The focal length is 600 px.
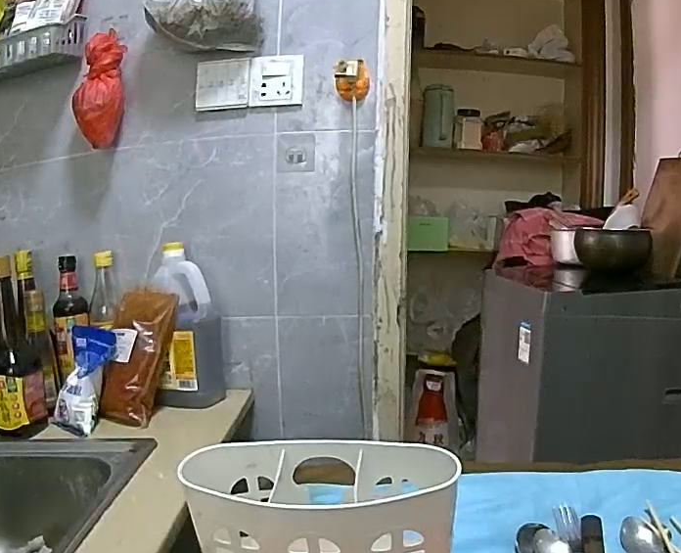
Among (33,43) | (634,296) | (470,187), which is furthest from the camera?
(470,187)

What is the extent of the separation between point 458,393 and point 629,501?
147.9 centimetres

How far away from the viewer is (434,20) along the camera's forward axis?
2.239 metres

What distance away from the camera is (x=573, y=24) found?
84.19 inches

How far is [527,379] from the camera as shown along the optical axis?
4.667ft

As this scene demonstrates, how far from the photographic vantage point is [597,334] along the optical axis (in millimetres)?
1328

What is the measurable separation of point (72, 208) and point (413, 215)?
1508mm

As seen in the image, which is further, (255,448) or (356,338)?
(356,338)

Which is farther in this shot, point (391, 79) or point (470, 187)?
point (470, 187)

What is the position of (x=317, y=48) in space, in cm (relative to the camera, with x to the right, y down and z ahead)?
(-4.6, -37.8, 94.0)

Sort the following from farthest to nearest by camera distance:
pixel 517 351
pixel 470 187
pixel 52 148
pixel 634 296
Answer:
1. pixel 470 187
2. pixel 517 351
3. pixel 634 296
4. pixel 52 148

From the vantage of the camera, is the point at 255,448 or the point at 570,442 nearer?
the point at 255,448

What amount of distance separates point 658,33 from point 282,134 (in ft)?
4.791

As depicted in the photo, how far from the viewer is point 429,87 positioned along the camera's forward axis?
2250mm

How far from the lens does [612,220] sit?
4.731 ft

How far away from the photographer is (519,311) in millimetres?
1492

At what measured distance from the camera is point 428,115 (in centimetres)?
223.2

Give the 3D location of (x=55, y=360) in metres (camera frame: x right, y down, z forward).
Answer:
(-0.478, 0.113, 0.919)

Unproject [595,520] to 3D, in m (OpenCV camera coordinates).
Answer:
(0.249, 0.231, 0.512)

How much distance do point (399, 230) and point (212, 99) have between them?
0.379m

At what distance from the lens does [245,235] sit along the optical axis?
38.36 inches

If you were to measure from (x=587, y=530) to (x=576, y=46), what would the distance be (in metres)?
2.126

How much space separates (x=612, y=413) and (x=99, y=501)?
3.995 ft
